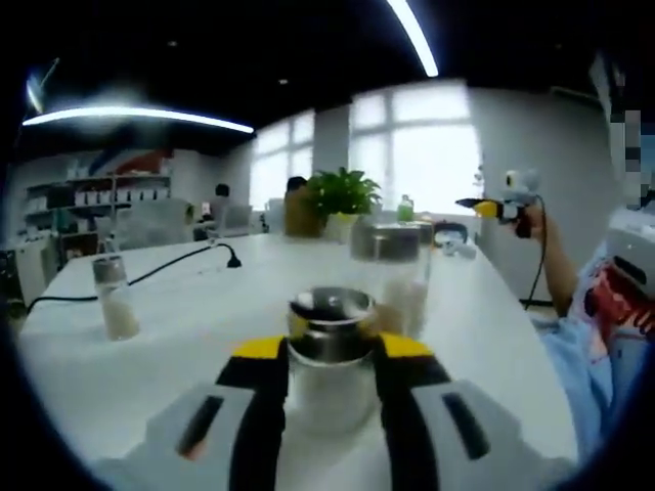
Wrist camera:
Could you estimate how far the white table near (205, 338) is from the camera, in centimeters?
I'd estimate 18 cm.
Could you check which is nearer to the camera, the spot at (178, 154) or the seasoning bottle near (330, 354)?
The seasoning bottle near (330, 354) is in front.
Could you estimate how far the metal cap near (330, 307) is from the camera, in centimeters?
Close to 9 cm.
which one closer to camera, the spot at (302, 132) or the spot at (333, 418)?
The spot at (333, 418).
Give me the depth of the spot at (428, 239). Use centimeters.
I'd say 23 cm.
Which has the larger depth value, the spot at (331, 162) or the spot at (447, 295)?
The spot at (331, 162) is the more distant one.
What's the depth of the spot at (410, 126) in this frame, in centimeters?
227 cm, roughly.
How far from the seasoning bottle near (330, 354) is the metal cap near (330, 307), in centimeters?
Around 2 cm, point to point.
